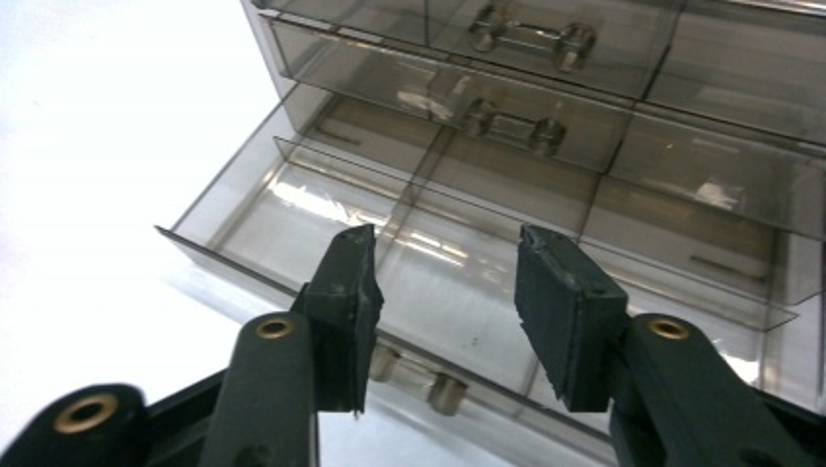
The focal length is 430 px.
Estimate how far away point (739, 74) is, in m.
0.109
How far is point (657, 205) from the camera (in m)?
0.188
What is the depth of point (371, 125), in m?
0.226
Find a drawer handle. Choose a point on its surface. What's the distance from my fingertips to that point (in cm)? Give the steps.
Where the fingertips would meet: pixel (445, 257), depth: about 11.2 cm
Drawer handle: pixel (493, 30), depth: about 12.3 cm
Forward = object depth - fingertip depth = 12.3 - 11.2 = 1.1 cm
Right of the fingertips: about 1.5 cm
Down from the fingertips: about -6.6 cm
Total distance = sqrt(forward^2 + right^2 + down^2) = sqrt(1.1^2 + 1.5^2 + (-6.6)^2) = 6.9 cm
